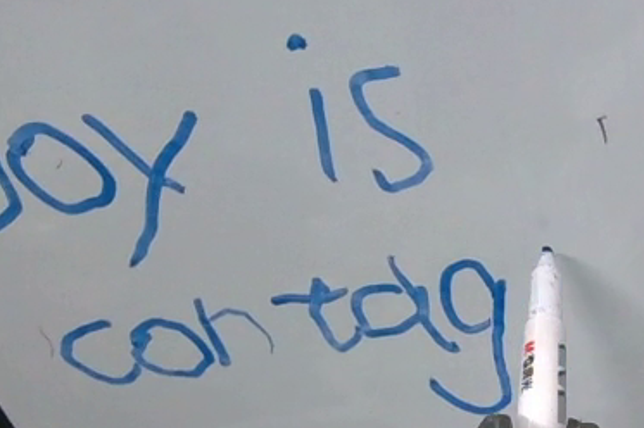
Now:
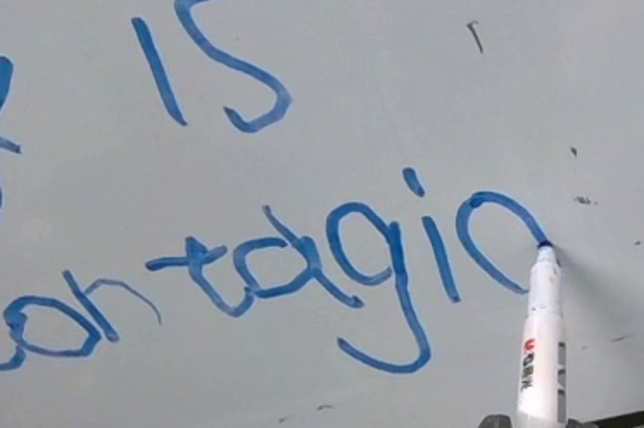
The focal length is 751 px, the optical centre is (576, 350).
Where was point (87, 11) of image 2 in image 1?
[272, 79]
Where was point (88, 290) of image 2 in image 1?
[213, 318]
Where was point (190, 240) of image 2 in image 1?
[316, 281]
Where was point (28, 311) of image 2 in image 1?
[154, 332]
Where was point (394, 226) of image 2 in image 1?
[501, 283]
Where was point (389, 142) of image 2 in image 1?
[511, 211]
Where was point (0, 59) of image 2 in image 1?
[187, 113]
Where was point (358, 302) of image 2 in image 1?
[455, 348]
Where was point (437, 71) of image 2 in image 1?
[565, 153]
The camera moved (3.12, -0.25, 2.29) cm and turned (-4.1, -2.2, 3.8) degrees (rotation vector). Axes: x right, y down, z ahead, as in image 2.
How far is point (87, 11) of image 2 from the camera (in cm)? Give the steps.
Match in image 1: (272, 79)
Lens distortion: too large to triangulate
Estimated depth ≈ 15.5 cm
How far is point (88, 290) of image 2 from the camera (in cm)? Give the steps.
Match in image 1: (213, 318)
Lens distortion: small
With the camera's turn undone = (213, 318) rotated by (4.1, 2.2, -3.8) degrees = (243, 288)
Parallax in x = 243 - 88 = 155 px
Pixels from centre = 243 - 576 = -333 px
Depth = (focal length * move right - pixels from centre * move ahead) / parallax = (751 * 3.12 - (-333) * 2.29) / 155 = (2343.12 - (-762.57)) / 155 = 3105.69 / 155 = 20.0 cm
